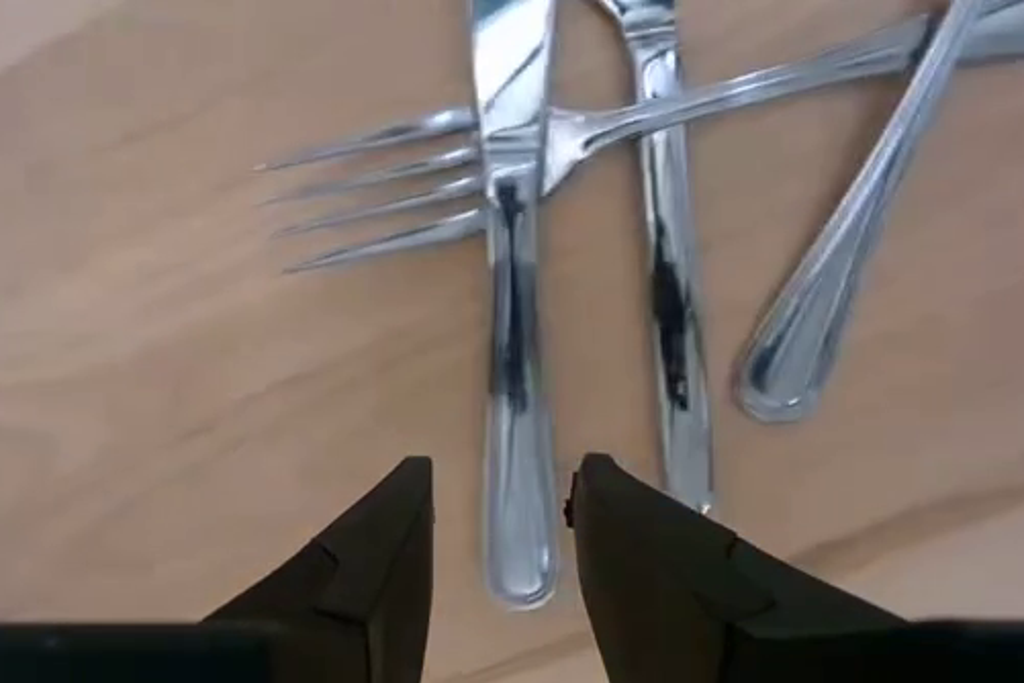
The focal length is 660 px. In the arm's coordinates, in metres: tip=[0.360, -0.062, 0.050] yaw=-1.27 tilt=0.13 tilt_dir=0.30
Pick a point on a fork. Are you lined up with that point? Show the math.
Fork: pixel (1022, 33)
Going straight down, the gripper lands at: (476, 404)
Error right in the image ≈ 0.117 m
Error up in the image ≈ 0.082 m
Image right, in the arm's axes = (cos(yaw), sin(yaw)) = (cos(-1.27), sin(-1.27)) = (0.296, -0.955)
Image up, in the arm's axes = (-sin(yaw), cos(yaw)) = (0.955, 0.296)
Move = error right * image right + error up * image up = 0.117 * (0.296, -0.955) + 0.082 * (0.955, 0.296) = (0.113, -0.087) m
New position = tip + move = (0.360, -0.062) + (0.113, -0.087) = (0.473, -0.149) m
Length of the move = sqrt(0.113^2 + (-0.087)^2) = 0.143 m
Lined up (within 0.02 m)? 0.143 >= 0.02, so no
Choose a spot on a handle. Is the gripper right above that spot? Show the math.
Handle: pixel (518, 463)
Going straight down, the gripper lands at: (476, 404)
Error right in the image ≈ 0.010 m
Error up in the image ≈ -0.015 m
Image right, in the arm's axes = (cos(yaw), sin(yaw)) = (cos(-1.27), sin(-1.27)) = (0.296, -0.955)
Image up, in the arm's axes = (-sin(yaw), cos(yaw)) = (0.955, 0.296)
Move = error right * image right + error up * image up = 0.010 * (0.296, -0.955) + (-0.015) * (0.955, 0.296) = (-0.011, -0.014) m
New position = tip + move = (0.360, -0.062) + (-0.011, -0.014) = (0.349, -0.076) m
Length of the move = sqrt((-0.011)^2 + (-0.014)^2) = 0.018 m
Lined up (within 0.02 m)? 0.018 < 0.02, so yes
